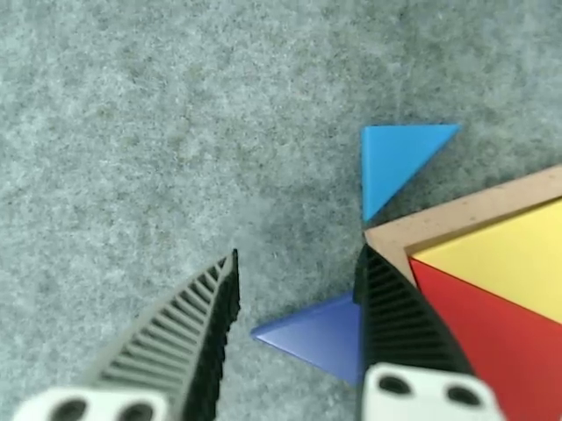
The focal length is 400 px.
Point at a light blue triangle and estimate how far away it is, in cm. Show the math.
Pixel: (395, 158)
Endpoints: (364, 128), (413, 175)
Span in the image = √((413 - 364)² + (175 - 128)²) = 68 px
Physical span ≈ 2.5 cm
Distance = focal length × physical span / span in the image = 400 × 2.5 / 68 = 14.7 cm
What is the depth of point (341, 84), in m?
0.16
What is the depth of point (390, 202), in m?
0.15
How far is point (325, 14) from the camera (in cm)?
16.0
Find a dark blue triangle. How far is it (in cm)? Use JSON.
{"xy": [320, 333], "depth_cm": 14.5}
